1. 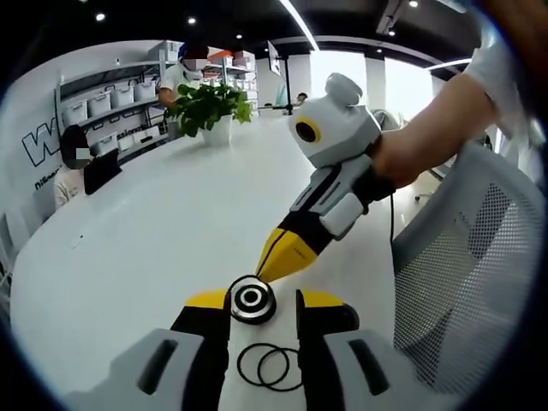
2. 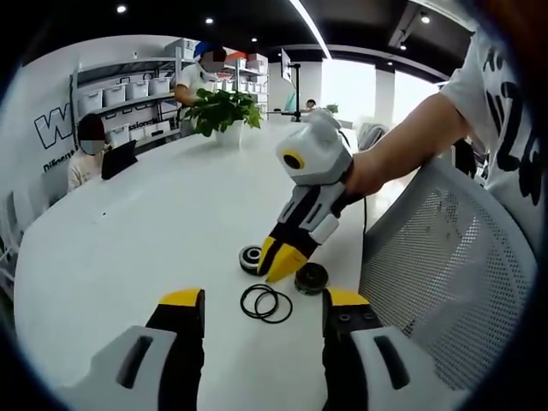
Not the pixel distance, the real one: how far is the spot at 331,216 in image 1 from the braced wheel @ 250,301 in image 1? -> ~0.104 m
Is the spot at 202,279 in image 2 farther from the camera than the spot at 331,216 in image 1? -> Yes
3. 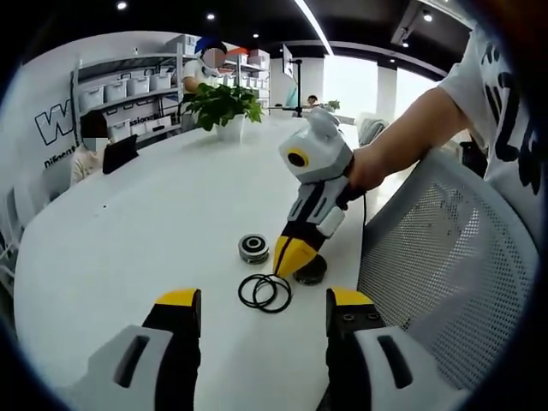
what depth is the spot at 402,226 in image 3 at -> ~0.224 m
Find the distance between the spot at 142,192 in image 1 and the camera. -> ~0.411 m
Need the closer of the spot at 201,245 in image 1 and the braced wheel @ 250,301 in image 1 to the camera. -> The braced wheel @ 250,301 in image 1
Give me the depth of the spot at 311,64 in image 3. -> ~3.896 m
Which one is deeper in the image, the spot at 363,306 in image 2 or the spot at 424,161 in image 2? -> The spot at 424,161 in image 2
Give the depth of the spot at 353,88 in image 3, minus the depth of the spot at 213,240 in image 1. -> 3.465 m
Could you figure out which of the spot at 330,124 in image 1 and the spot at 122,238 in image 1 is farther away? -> The spot at 122,238 in image 1
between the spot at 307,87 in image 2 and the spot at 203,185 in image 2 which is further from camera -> The spot at 307,87 in image 2
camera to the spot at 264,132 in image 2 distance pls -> ~1.156 m
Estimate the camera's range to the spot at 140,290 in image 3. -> ~0.182 m
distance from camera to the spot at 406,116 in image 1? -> ~3.156 m
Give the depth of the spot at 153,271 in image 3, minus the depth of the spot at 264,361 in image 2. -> 0.077 m
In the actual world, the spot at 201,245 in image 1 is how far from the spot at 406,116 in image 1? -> ~5.122 m
